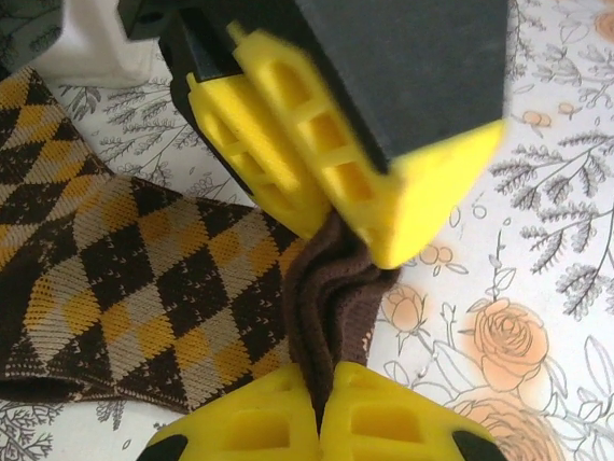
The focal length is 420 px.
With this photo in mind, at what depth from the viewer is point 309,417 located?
0.067 m

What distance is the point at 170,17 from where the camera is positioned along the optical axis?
102mm

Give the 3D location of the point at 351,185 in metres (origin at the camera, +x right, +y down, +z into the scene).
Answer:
(0.009, -0.009, 0.089)

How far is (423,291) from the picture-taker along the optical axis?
161 millimetres

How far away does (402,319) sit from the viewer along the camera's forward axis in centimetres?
15.5

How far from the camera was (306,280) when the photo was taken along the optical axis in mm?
88

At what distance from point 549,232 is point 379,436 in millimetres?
141

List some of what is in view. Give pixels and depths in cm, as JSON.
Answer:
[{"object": "sock", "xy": [125, 288], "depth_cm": 14.8}]

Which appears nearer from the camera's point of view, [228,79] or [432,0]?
[432,0]

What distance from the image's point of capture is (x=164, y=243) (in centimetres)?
15.5

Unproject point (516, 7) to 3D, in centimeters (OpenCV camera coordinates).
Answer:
(13.3, -14.2, 26.4)

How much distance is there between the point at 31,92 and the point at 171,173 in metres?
0.090

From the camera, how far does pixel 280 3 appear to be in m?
0.064

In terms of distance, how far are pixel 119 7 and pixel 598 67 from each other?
24.4 centimetres

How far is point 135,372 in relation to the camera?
0.456 ft

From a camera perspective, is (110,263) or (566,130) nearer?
(110,263)

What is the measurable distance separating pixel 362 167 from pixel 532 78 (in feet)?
0.649

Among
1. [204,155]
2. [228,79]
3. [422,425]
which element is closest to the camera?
[422,425]
